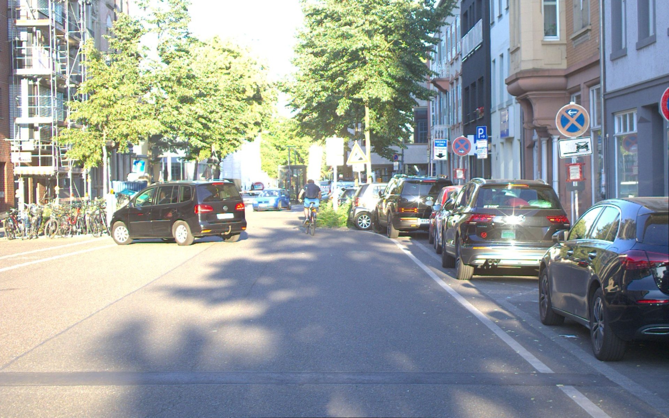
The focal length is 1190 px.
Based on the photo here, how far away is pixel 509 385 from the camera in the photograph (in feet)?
30.6

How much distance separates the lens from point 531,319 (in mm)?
13986

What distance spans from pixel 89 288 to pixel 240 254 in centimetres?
815

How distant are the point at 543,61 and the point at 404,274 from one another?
48.3ft

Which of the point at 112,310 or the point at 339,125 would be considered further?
the point at 339,125

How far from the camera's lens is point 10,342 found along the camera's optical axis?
1159 cm

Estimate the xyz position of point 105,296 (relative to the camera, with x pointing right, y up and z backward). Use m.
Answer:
(-3.13, -1.26, -16.50)

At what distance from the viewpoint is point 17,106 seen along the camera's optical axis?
49.9 m

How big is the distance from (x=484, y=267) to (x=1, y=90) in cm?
3331

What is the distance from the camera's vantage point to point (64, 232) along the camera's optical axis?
37.1 metres

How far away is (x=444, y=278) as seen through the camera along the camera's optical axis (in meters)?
19.5

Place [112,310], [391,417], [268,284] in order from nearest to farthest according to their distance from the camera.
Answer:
[391,417] < [112,310] < [268,284]

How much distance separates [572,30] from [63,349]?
24.7 m

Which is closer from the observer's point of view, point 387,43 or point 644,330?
point 644,330

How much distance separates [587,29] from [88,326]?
22.2m

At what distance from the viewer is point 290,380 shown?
9298 mm

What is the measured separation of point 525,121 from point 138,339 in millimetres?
32625

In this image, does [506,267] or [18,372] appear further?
[506,267]

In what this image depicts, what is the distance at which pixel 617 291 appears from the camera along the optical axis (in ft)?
33.0

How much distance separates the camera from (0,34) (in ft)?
157

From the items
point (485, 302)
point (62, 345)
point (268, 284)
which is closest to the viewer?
point (62, 345)

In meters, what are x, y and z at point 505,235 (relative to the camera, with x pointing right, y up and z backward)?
(2.69, -0.48, -18.57)

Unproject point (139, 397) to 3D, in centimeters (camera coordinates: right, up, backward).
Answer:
(-138, -136, -850)
